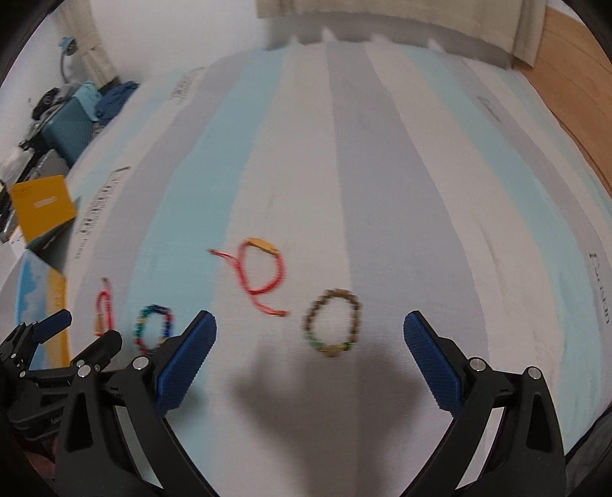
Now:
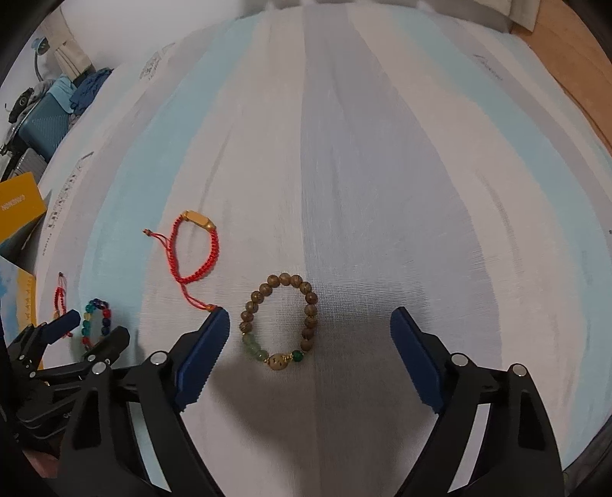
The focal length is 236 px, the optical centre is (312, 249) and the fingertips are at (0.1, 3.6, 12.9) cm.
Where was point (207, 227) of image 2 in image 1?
[272, 252]
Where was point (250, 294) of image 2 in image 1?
[310, 303]
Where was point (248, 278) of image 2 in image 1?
[307, 291]
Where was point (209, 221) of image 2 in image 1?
[273, 247]
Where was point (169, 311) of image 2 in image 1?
[241, 316]
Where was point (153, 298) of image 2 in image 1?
[223, 305]
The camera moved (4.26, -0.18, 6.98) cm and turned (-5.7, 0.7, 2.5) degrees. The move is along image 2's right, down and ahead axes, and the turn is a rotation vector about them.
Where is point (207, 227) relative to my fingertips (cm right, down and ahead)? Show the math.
Same point in image 1: (272, 252)
Lens distortion: too large to triangulate
Depth by eye ≈ 18.6 cm
Right of the camera ≈ -8.9 cm
Down from the camera ≈ -1.9 cm
Offset = (right, down, depth) − fingertips = (-8.9, -1.9, 18.6) − (0.1, 3.6, 12.9) = (-9.0, -5.5, 5.7) cm
Would closing now pinch that exact spot? no
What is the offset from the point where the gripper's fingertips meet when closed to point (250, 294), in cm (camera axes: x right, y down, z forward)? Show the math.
Same point in image 1: (310, 303)
Lens distortion: small
Without the rotation = (310, 303) rotated by (5.7, -0.7, -2.5) degrees = (309, 279)
Parallax in x = 309 − 250 = 59 px
Pixels from centre = 309 − 312 = -3 px
Depth = (focal length × move right − pixels from centre × move ahead) / parallax = (236 × 4.26 − (-3) × 6.98) / 59 = (1005.36 − (-20.94)) / 59 = 1026.3 / 59 = 17.4 cm
Right of the camera ≈ -4.8 cm
Down from the camera ≈ 3.5 cm
Offset = (right, down, depth) − fingertips = (-4.8, 3.5, 17.4) − (0.1, 3.6, 12.9) = (-4.9, -0.1, 4.5) cm
Would closing now pinch that exact spot? no
